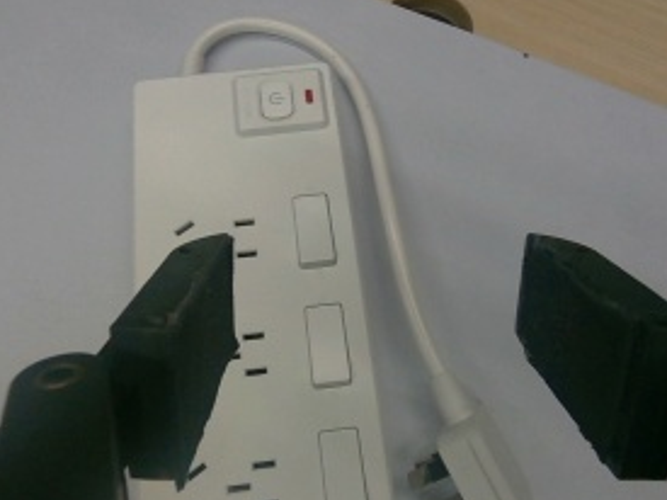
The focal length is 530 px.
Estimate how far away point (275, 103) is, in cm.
21.8
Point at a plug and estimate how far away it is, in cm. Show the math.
Location: (474, 462)
Opposite edges: (411, 483), (504, 436)
Span in the image = √((504 − 411)² + (483 − 436)²) = 104 px
Real span ≈ 3.7 cm
Depth = focal length × real span / span in the image = 530 × 3.7 / 104 = 18.9 cm
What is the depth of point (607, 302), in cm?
7.7
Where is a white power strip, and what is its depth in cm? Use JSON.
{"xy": [238, 161], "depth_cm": 21.2}
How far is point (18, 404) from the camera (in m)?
0.063
